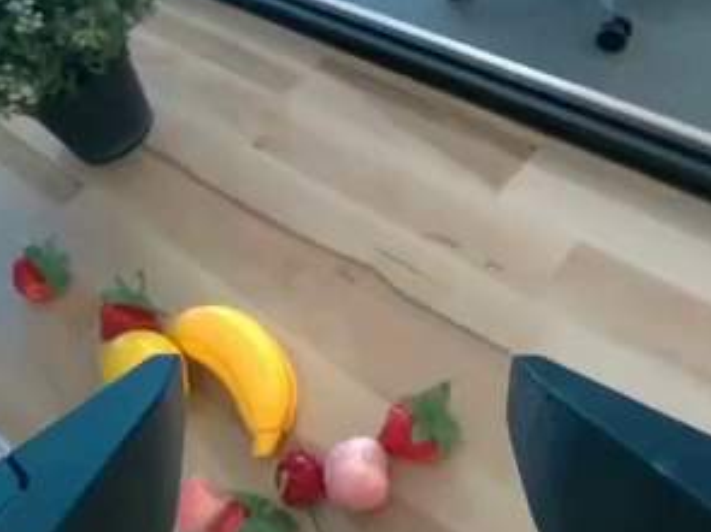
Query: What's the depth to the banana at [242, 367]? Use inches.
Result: 15.7 in
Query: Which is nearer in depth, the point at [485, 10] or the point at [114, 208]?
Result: the point at [114, 208]
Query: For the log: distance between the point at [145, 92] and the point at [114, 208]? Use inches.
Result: 4.3 in
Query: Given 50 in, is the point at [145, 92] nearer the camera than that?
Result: yes
